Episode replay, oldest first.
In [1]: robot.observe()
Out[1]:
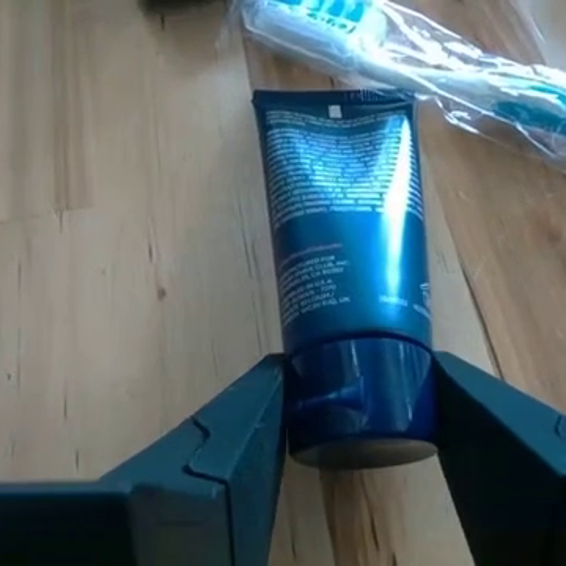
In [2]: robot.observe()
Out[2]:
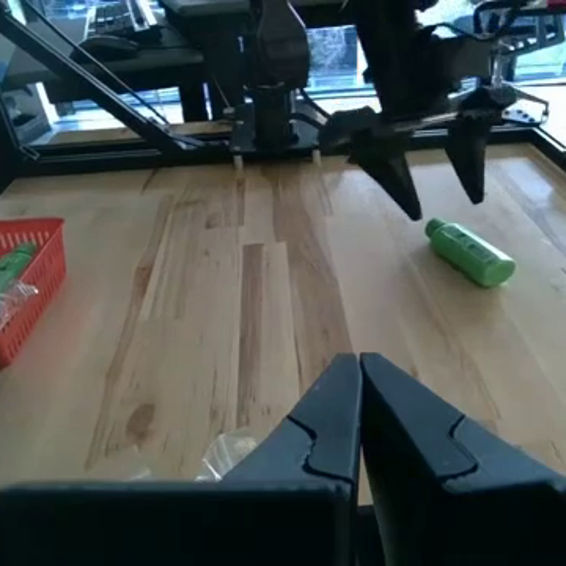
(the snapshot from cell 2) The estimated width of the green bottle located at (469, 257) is 3.5cm.
